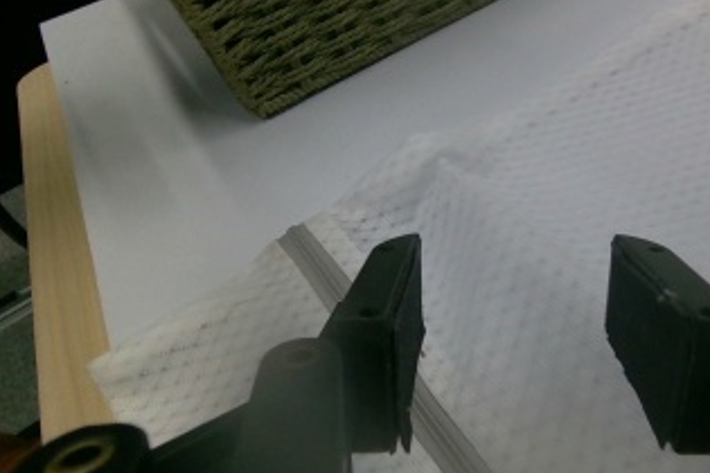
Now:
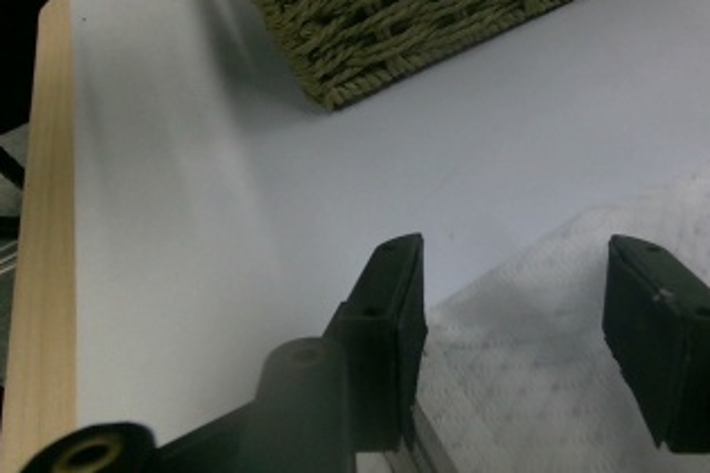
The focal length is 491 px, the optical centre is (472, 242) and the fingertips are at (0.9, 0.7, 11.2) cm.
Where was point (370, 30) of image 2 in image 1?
[286, 62]
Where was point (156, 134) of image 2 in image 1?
[138, 148]
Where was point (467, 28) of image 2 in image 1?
[355, 56]
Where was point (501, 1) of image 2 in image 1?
[374, 38]
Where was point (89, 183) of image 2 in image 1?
[92, 193]
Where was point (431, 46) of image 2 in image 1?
[330, 70]
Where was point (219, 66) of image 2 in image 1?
[179, 100]
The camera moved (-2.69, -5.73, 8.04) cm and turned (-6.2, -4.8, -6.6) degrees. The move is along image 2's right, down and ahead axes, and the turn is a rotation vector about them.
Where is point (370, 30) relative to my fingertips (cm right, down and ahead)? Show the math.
In image 1: (286, 62)
Lens distortion: small
Without the rotation = (286, 62) rotated by (6.2, 4.8, 6.6) degrees = (349, -14)
Shift in y = -14 - 30 = -44 px
Pixels from centre = -14 - 242 = -256 px
Depth = (focal length * move down - pixels from centre * move ahead) / shift = (491 * (-5.73) - (-256) * 8.04) / (-44) = (-2813.43 - (-2058.24)) / (-44) = -755.19 / (-44) = 17.2 cm
Right of the camera = (x - centre x) * depth / focal length = (370 - 472) * 17.2 / 491 = -3.6 cm
Down from the camera = (y - centre y) * depth / focal length = (30 - 242) * 17.2 / 491 = -7.4 cm
From the fingertips = (right, down, depth) - fingertips = (-3.6, -7.4, 17.2) - (0.9, 0.7, 11.2) = (-4.5, -8.1, 6.0) cm
Would closing now pinch that exact spot? no
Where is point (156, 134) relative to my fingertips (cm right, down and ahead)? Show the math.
In image 1: (138, 148)
Lens distortion: small
Without the rotation = (138, 148) rotated by (6.2, 4.8, 6.6) degrees = (202, 63)
Shift in y = 63 - 134 = -71 px
Pixels from centre = 63 - 242 = -179 px
Depth = (focal length * move down - pixels from centre * move ahead) / shift = (491 * (-5.73) - (-179) * 8.04) / (-71) = (-2813.43 - (-1439.16)) / (-71) = -1374.27 / (-71) = 19.4 cm
Right of the camera = (x - centre x) * depth / focal length = (156 - 472) * 19.4 / 491 = -12.5 cm
Down from the camera = (y - centre y) * depth / focal length = (134 - 242) * 19.4 / 491 = -4.3 cm
From the fingertips = (right, down, depth) - fingertips = (-12.5, -4.3, 19.4) - (0.9, 0.7, 11.2) = (-13.4, -5.0, 8.2) cm
Would closing now pinch that exact spot? no
